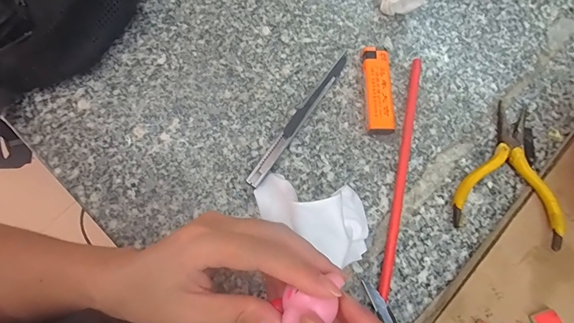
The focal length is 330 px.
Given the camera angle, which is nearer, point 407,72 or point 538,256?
point 538,256

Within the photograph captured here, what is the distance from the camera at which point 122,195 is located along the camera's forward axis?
0.27m

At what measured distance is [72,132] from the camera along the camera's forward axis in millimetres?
284

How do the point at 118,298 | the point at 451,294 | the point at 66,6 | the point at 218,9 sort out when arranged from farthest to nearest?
the point at 218,9 > the point at 66,6 > the point at 451,294 > the point at 118,298

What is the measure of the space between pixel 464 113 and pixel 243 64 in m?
0.20

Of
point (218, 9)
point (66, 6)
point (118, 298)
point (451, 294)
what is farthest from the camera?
point (218, 9)

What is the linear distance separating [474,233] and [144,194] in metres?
0.27

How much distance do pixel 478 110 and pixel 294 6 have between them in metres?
0.20

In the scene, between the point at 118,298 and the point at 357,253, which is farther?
the point at 357,253

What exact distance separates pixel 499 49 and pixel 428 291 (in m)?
0.23

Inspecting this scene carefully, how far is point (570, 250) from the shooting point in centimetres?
25.5

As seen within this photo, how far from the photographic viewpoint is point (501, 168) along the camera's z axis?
280mm

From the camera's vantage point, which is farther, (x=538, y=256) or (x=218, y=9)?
(x=218, y=9)

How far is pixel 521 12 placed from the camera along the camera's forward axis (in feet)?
1.06

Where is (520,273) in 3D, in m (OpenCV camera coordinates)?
(0.177, 0.085, 0.249)

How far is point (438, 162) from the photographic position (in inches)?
11.08

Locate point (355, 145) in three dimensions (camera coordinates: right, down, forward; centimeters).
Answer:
(5.9, -1.4, 28.5)

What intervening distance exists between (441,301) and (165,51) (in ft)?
1.04

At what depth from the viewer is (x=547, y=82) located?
0.993 ft

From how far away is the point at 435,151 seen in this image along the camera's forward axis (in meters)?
0.28

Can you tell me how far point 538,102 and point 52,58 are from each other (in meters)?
0.43

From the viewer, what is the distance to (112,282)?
0.623ft

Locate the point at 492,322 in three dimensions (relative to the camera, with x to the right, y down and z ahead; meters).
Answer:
(0.150, 0.118, 0.240)
